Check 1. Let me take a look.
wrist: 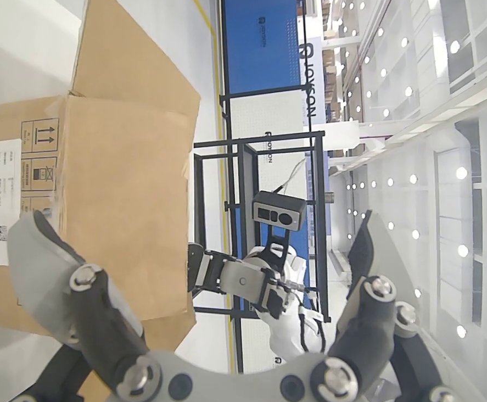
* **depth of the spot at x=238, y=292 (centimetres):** 32.0
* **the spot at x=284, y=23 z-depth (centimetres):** 319.2
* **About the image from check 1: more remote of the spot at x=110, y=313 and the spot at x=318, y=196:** spot at x=318, y=196
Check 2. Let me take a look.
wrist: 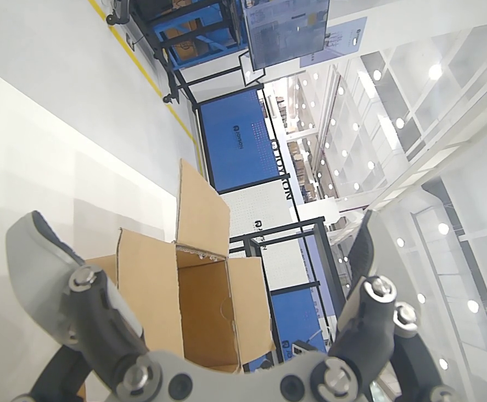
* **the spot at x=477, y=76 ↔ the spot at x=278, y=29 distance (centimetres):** 348.2
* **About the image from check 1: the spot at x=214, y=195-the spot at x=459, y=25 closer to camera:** spot at x=214, y=195
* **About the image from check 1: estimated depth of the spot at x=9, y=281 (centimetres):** 25.5
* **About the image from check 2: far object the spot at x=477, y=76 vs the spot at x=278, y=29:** spot at x=477, y=76
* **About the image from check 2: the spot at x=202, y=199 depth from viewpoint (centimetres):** 43.3
